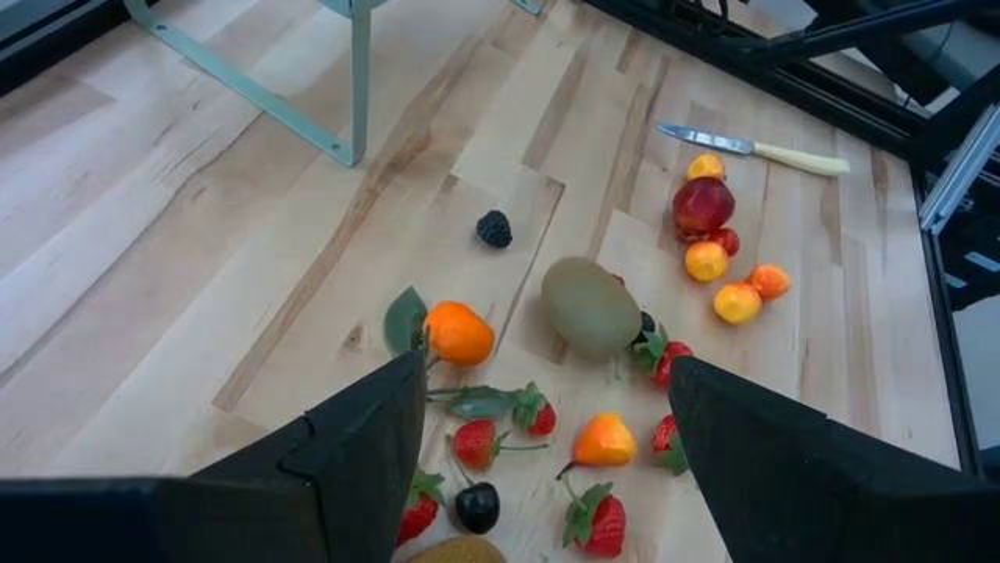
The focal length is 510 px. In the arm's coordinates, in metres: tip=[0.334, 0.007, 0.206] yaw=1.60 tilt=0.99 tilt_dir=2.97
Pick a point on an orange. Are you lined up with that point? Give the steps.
Orange: pixel (460, 330)
Where the gripper would land if it went straight down: (422, 523)
Offset right in the picture: about 0.009 m
Offset up in the picture: about 0.098 m
Picture right, in the arm's axes = (cos(yaw), sin(yaw)) = (cos(1.60), sin(1.60)) = (-0.029, 1.000)
Picture up, in the arm's axes = (-sin(yaw), cos(yaw)) = (-1.000, -0.029)
Move = offset right * picture right + offset up * picture up = 0.009 * (-0.029, 1.000) + 0.098 * (-1.000, -0.029) = (-0.098, 0.006) m
Goal = tip + move = (0.334, 0.007) + (-0.098, 0.006) = (0.236, 0.013) m
Length of the move = sqrt((-0.098)^2 + 0.006^2) = 0.098 m
Lined up (within 0.02 m)? 0.098 >= 0.02, so no
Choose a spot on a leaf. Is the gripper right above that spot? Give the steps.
Leaf: pixel (408, 310)
Where the gripper would land if it went straight down: (422, 523)
Offset right in the picture: about -0.018 m
Offset up in the picture: about 0.126 m
Picture right, in the arm's axes = (cos(yaw), sin(yaw)) = (cos(1.60), sin(1.60)) = (-0.029, 1.000)
Picture up, in the arm's axes = (-sin(yaw), cos(yaw)) = (-1.000, -0.029)
Move = offset right * picture right + offset up * picture up = -0.018 * (-0.029, 1.000) + 0.126 * (-1.000, -0.029) = (-0.125, -0.022) m
Goal = tip + move = (0.334, 0.007) + (-0.125, -0.022) = (0.209, -0.015) m
Length of the move = sqrt((-0.125)^2 + (-0.022)^2) = 0.127 m
Lined up (within 0.02 m)? 0.127 >= 0.02, so no
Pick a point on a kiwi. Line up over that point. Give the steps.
Kiwi: pixel (591, 310)
Where the gripper would land if it went straight down: (422, 523)
Offset right in the picture: about 0.091 m
Offset up in the picture: about 0.123 m
Picture right, in the arm's axes = (cos(yaw), sin(yaw)) = (cos(1.60), sin(1.60)) = (-0.029, 1.000)
Picture up, in the arm's axes = (-sin(yaw), cos(yaw)) = (-1.000, -0.029)
Move = offset right * picture right + offset up * picture up = 0.091 * (-0.029, 1.000) + 0.123 * (-1.000, -0.029) = (-0.126, 0.087) m
Goal = tip + move = (0.334, 0.007) + (-0.126, 0.087) = (0.208, 0.094) m
Length of the move = sqrt((-0.126)^2 + 0.087^2) = 0.153 m
Lined up to begin with (within 0.02 m)? 0.153 >= 0.02, so no
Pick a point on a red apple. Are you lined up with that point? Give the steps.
Red apple: pixel (703, 197)
Where the gripper would land if it went straight down: (422, 523)
Offset right in the picture: about 0.196 m
Offset up in the picture: about 0.243 m
Picture right, in the arm's axes = (cos(yaw), sin(yaw)) = (cos(1.60), sin(1.60)) = (-0.029, 1.000)
Picture up, in the arm's axes = (-sin(yaw), cos(yaw)) = (-1.000, -0.029)
Move = offset right * picture right + offset up * picture up = 0.196 * (-0.029, 1.000) + 0.243 * (-1.000, -0.029) = (-0.249, 0.189) m
Goal = tip + move = (0.334, 0.007) + (-0.249, 0.189) = (0.085, 0.196) m
Length of the move = sqrt((-0.249)^2 + 0.189^2) = 0.313 m
Lined up (within 0.02 m)? 0.313 >= 0.02, so no
